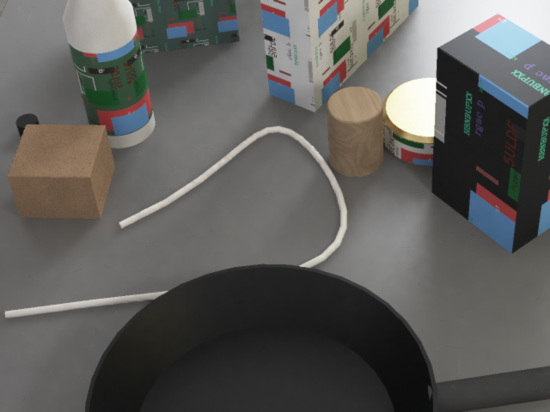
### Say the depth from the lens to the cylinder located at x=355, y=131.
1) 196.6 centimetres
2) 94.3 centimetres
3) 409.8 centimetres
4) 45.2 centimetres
2

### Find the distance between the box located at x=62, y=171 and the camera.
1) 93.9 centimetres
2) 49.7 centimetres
1

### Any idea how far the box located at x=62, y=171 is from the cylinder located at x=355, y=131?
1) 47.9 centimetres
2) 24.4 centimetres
2

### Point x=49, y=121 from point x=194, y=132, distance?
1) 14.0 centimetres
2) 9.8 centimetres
1

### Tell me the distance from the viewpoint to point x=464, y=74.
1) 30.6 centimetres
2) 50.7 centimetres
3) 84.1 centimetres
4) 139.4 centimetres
3

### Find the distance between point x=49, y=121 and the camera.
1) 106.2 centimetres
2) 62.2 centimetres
1

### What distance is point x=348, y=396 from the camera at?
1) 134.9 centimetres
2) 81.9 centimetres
2

